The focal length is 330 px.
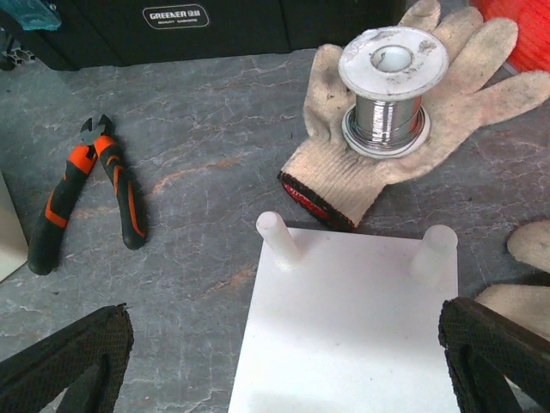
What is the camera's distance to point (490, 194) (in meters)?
0.219

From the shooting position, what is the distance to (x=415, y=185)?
0.234 m

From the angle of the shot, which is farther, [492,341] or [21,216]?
[21,216]

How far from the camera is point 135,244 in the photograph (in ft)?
0.820

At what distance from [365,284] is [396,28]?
162mm

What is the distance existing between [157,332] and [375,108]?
0.209 meters

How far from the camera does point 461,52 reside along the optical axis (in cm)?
25.7

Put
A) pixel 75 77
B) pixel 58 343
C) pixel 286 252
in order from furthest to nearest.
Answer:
pixel 75 77 > pixel 286 252 > pixel 58 343

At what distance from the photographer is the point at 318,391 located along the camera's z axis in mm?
182

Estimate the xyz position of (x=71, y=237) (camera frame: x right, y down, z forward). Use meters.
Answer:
(-0.171, 0.028, 0.281)

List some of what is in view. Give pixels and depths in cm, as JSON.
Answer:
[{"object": "white peg plate", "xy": [352, 336], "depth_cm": 18.9}, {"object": "solder spool", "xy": [391, 77], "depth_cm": 19.5}]

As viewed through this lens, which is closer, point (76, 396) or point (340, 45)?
point (76, 396)

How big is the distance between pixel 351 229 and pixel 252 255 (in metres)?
0.072

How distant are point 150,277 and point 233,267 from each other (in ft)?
0.213

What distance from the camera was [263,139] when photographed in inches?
11.04

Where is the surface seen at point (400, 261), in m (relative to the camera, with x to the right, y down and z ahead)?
(0.077, 0.034, 0.200)

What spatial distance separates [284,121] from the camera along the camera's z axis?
0.928 ft

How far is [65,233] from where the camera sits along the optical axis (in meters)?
0.285
